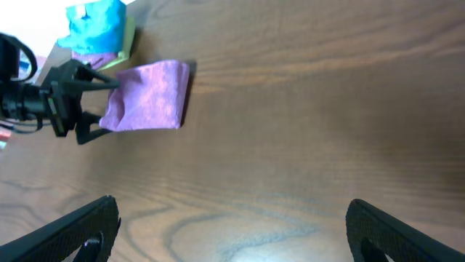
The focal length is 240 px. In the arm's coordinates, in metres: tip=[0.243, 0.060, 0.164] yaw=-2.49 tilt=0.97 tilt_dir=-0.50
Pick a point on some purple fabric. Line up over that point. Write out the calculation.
Purple fabric: at (146, 102)
Going straight down, the gripper lands at: (320, 228)
Offset right in the picture ≈ -0.243 m
Offset up in the picture ≈ 0.194 m
Picture right, in the arm's axes = (cos(yaw), sin(yaw)) = (cos(-2.49), sin(-2.49)) = (-0.795, -0.606)
Picture up, in the arm's axes = (-sin(yaw), cos(yaw)) = (0.606, -0.795)
Move = offset right · picture right + offset up · picture up = -0.243 · (-0.795, -0.606) + 0.194 · (0.606, -0.795) = (0.311, -0.007) m
Target = tip + move = (0.243, 0.060) + (0.311, -0.007) = (0.554, 0.053) m
Length of the move = √(0.311² + (-0.007)²) = 0.311 m
Lined up before the move (within 0.02 m)? 0.311 ≥ 0.02, so no
